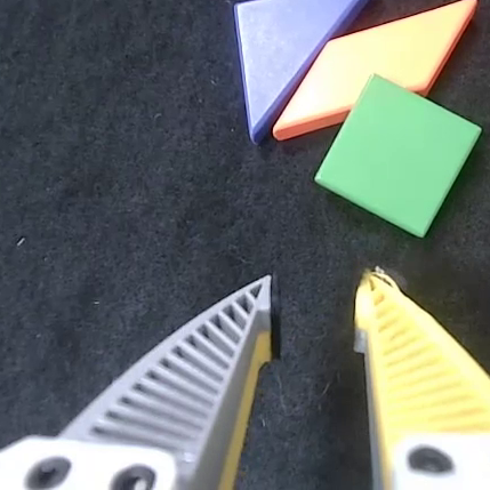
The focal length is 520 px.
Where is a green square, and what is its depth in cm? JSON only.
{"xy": [401, 147], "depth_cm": 14.5}
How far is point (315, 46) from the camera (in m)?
0.159
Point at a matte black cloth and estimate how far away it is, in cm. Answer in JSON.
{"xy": [117, 203], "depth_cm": 16.6}
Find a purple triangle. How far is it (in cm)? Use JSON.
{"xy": [284, 27], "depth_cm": 16.1}
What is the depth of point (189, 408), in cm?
8.8
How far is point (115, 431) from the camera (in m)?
0.083
